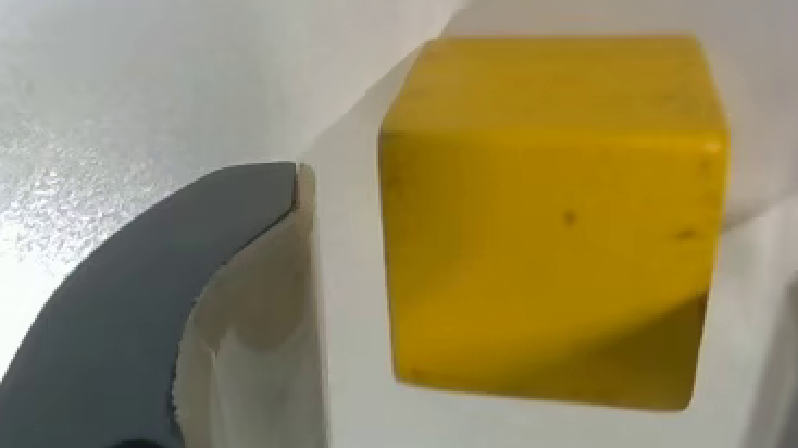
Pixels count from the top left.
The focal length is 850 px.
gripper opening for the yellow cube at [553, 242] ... 3.8 cm
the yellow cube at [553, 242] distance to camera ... 9.8 cm
